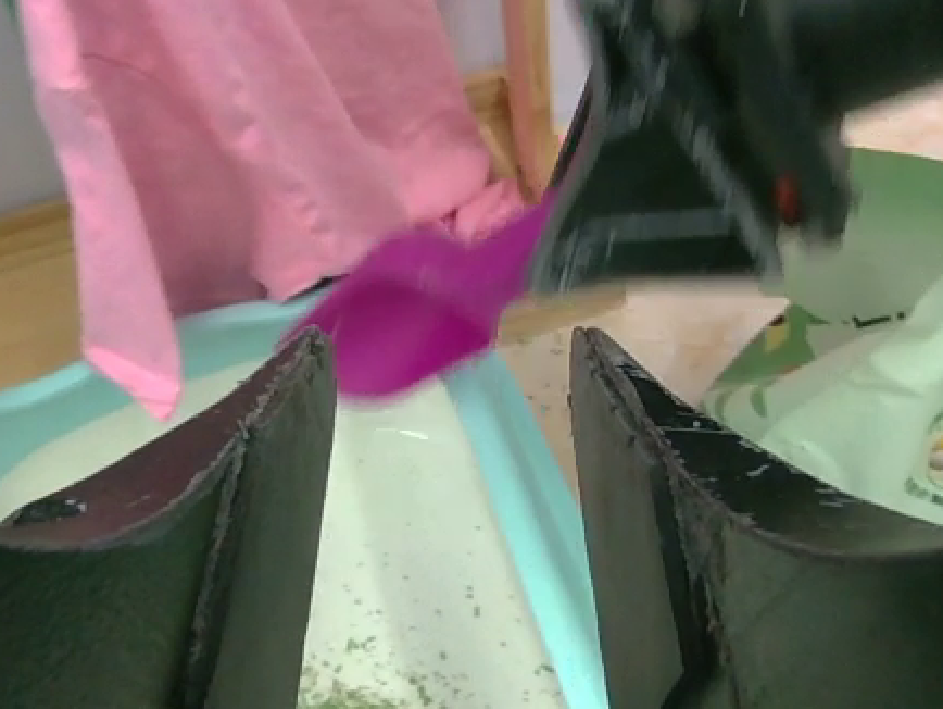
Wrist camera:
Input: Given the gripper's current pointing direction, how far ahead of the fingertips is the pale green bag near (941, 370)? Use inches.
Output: 2.9 in
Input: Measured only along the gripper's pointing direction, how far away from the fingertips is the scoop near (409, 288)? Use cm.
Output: 11.5 cm
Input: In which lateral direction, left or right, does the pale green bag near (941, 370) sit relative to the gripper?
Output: right
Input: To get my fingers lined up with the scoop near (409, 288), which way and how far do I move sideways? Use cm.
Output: left: 1.7 cm
